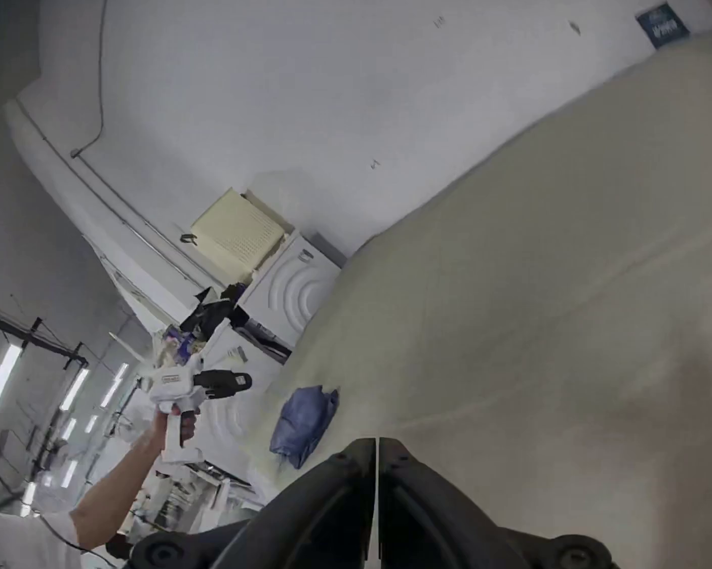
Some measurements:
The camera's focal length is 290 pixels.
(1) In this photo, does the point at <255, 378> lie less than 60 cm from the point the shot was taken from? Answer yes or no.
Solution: No
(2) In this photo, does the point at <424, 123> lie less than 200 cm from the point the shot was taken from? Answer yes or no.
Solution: Yes
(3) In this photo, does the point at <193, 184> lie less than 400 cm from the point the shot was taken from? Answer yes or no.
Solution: Yes
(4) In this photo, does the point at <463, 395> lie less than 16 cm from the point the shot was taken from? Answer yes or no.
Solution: No
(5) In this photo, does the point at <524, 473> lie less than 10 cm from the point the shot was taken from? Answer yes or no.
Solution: No
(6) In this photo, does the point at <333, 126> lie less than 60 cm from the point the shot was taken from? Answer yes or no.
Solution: No
